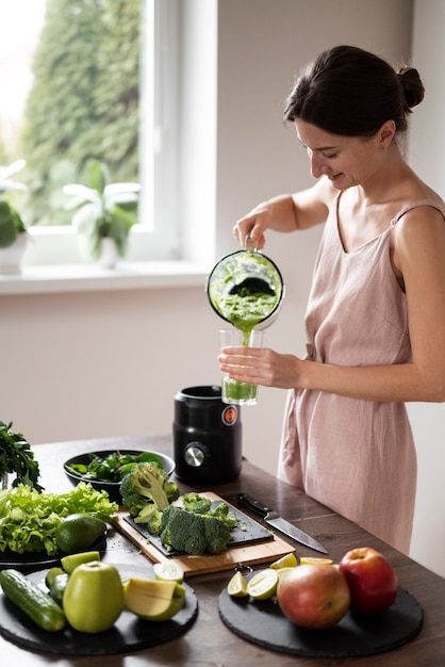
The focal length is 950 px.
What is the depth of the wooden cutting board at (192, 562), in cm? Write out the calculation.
Opposite edges: (111, 522), (294, 551)
Physical span ≈ 31.3 cm
Span in the image = √((294 − 111)² + (551 − 522)²) = 185 px
Distance = focal length × physical span ÷ span in the image = 950 × 31.3 ÷ 185 = 160.7 cm
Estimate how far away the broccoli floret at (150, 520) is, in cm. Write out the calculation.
Opposite edges: (134, 517), (159, 533)
Physical span ≈ 5.4 cm
Span in the image = √((159 − 134)² + (533 − 517)²) = 30 px
Distance = focal length × physical span ÷ span in the image = 950 × 5.4 ÷ 30 = 171.0 cm
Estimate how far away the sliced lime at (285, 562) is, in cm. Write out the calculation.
Opposite edges: (270, 568), (296, 556)
Physical span ≈ 4.5 cm
Span in the image = √((296 − 270)² + (568 − 556)²) = 29 px
Distance = focal length × physical span ÷ span in the image = 950 × 4.5 ÷ 29 = 147.4 cm
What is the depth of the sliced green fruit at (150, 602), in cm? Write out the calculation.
Opposite edges: (124, 599), (185, 599)
Physical span ≈ 8.7 cm
Span in the image = 185 − 124 = 61 px
Distance = focal length × physical span ÷ span in the image = 950 × 8.7 ÷ 61 = 135.5 cm
